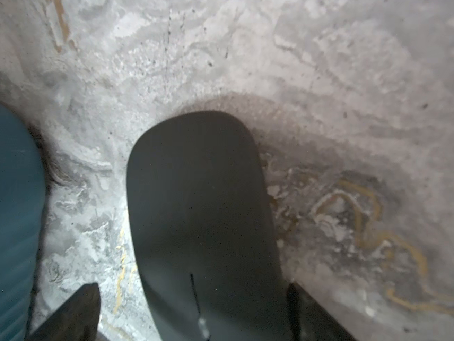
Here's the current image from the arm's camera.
Input: What lateral correction lines the TCP up with the black mouse, in m?
Output: right by 0.004m
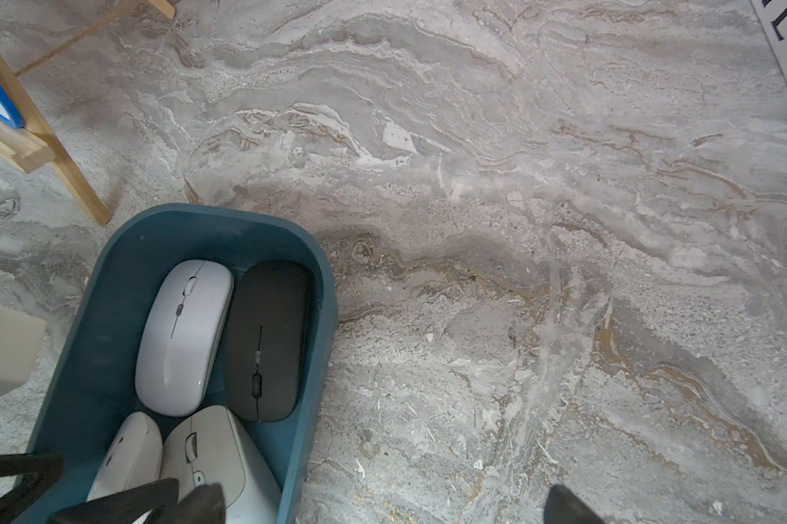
Input: What lateral correction lines the TCP up with the dark grey mouse at 266,325, in m?
Output: left by 0.086m
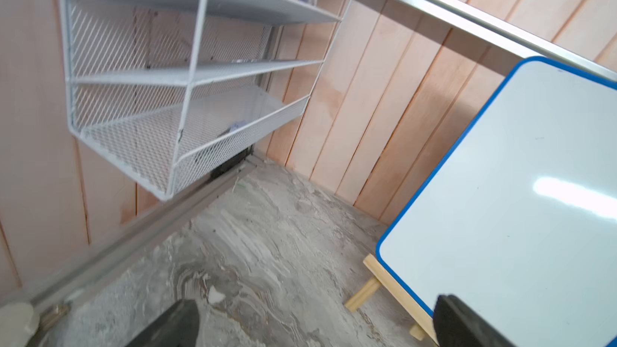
Input: What lateral correction lines the TCP up with the wooden easel at 381,278, in m?
Output: right by 0.078m
